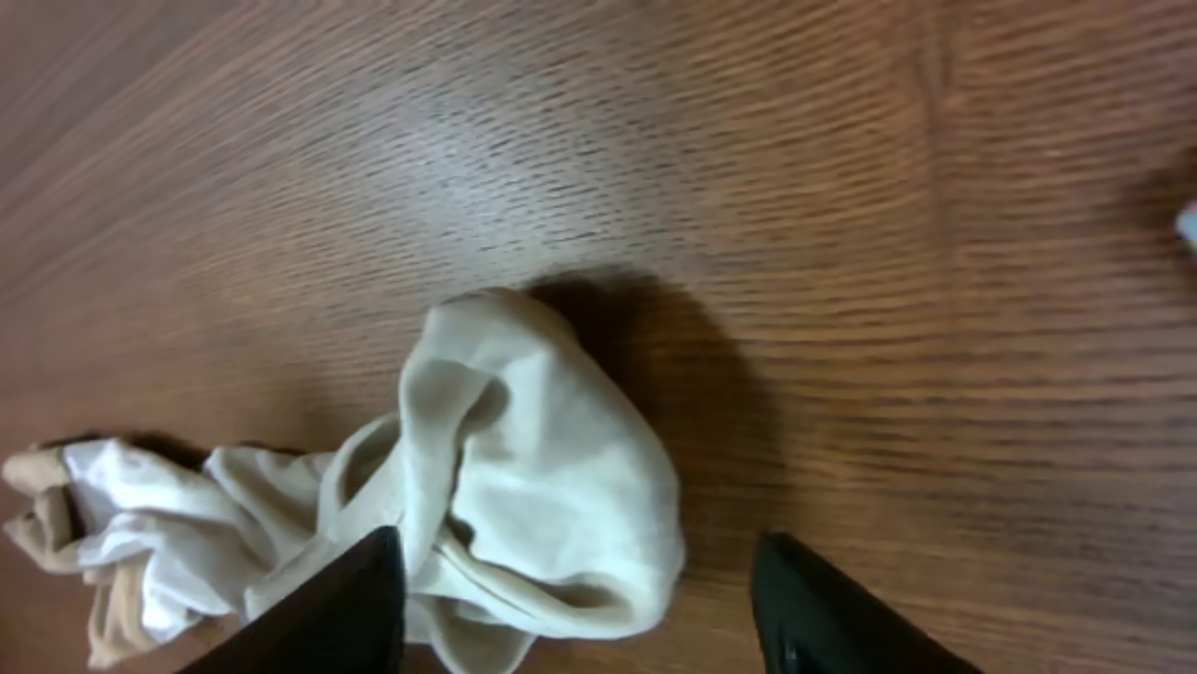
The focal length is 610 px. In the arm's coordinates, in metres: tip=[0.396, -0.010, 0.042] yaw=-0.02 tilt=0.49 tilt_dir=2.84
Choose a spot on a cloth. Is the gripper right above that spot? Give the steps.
Cloth: pixel (520, 480)
Going straight down, the gripper lands at: (700, 426)
Error right in the image ≈ -0.029 m
Error up in the image ≈ -0.007 m
Image right, in the arm's axes = (cos(yaw), sin(yaw)) = (cos(-0.02), sin(-0.02)) = (1.000, -0.020)
Image up, in the arm's axes = (-sin(yaw), cos(yaw)) = (0.020, 1.000)
Move = error right × image right + error up × image up = -0.029 × (1.000, -0.020) + (-0.007) × (0.020, 1.000) = (-0.029, -0.006) m
New position = tip + move = (0.396, -0.010) + (-0.029, -0.006) = (0.367, -0.016) m
Length of the move = √((-0.029)² + (-0.006)²) = 0.030 m
Lined up (within 0.02 m)? 0.030 ≥ 0.02, so no
